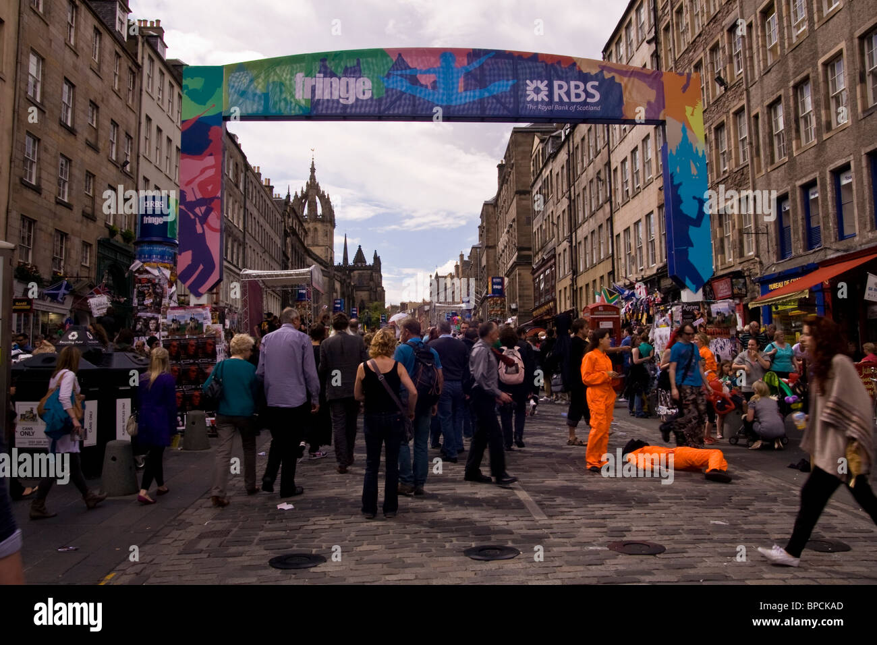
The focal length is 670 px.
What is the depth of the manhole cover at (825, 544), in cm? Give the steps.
Edge pixels: (806, 546), (851, 547)
Actual span ≈ 36.4 cm
Apparent span = √((851 − 806)² + (547 − 546)²) = 45 px
Depth = focal length × actual span / apparent span = 670 × 36.4 / 45 = 542.0 cm
